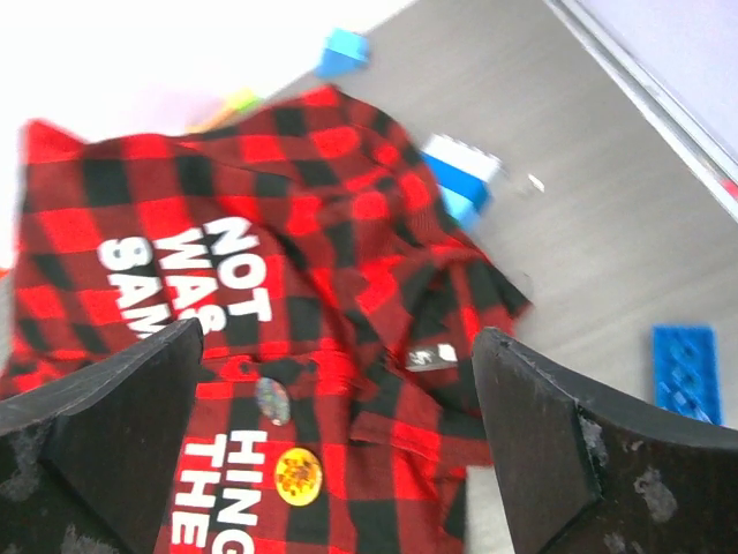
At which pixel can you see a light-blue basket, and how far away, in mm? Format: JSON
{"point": null, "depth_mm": null}
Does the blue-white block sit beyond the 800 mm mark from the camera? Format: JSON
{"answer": false}
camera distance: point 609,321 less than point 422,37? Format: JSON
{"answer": true}
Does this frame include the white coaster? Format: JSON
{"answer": false}
